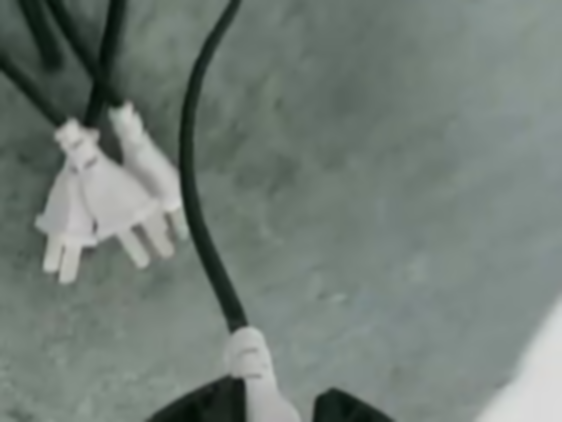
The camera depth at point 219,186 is 0.320 meters.
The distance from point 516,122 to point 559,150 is 0.042 meters.
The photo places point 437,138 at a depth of 0.378 meters.
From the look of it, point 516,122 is 0.404 meters from the camera.
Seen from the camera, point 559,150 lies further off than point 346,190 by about 0.073 meters.
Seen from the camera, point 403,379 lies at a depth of 0.406 meters.
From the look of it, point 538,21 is 0.394 meters from the camera.
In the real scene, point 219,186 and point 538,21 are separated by 0.191 meters, point to point.
